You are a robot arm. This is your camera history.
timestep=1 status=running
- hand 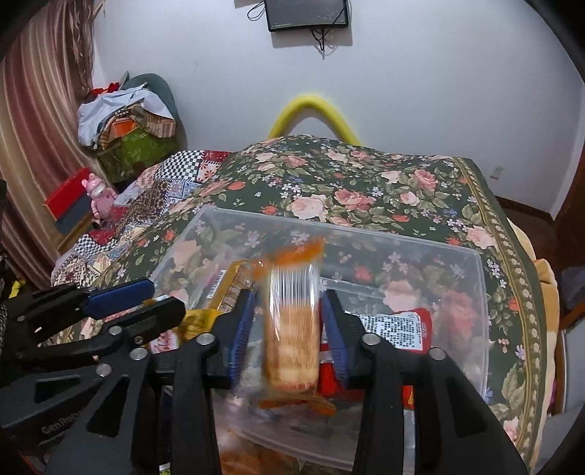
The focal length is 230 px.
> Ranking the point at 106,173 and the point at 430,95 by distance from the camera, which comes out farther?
The point at 106,173.
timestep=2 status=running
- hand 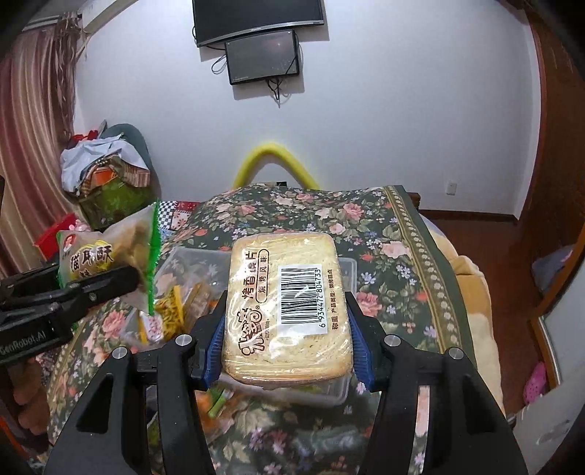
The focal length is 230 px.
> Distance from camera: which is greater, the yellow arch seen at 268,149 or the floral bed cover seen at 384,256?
The yellow arch.
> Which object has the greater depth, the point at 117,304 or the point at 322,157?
The point at 322,157.
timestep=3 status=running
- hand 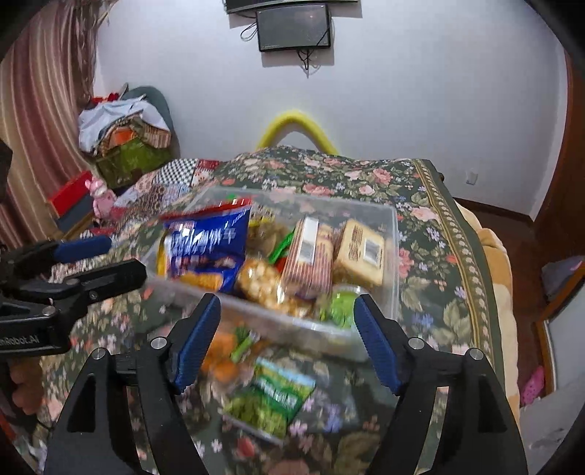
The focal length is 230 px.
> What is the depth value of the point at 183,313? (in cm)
Around 24.5cm.
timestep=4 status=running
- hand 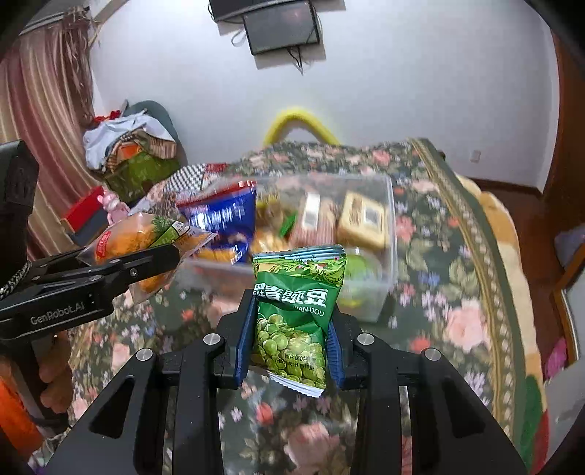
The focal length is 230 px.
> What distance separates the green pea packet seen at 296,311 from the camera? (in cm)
Around 9.4cm.
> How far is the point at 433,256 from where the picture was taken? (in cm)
Around 22.9cm.
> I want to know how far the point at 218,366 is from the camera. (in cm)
Around 6.6cm.
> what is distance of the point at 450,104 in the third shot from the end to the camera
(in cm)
Around 92.0cm.
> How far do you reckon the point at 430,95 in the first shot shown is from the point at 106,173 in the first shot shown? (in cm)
Around 207.1cm.
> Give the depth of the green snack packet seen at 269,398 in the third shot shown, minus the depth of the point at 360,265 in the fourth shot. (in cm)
-5.8cm.
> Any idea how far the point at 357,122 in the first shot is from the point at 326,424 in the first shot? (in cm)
Around 131.1cm.
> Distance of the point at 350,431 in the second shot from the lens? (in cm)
Around 15.6cm.
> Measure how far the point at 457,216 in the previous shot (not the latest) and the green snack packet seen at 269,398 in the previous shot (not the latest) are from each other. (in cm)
Around 40.5cm.
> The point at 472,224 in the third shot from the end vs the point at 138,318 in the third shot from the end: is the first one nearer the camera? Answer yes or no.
No.
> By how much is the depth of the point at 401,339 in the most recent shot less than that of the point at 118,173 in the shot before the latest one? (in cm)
101.4cm.
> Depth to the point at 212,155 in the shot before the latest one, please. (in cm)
Around 150.5cm.
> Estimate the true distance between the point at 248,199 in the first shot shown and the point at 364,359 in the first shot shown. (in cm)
Around 29.9cm.
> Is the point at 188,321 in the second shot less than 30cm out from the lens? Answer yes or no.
Yes.
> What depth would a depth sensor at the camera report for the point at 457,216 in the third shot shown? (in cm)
Around 32.3cm.
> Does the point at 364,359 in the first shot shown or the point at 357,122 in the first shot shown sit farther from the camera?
The point at 357,122 in the first shot shown.
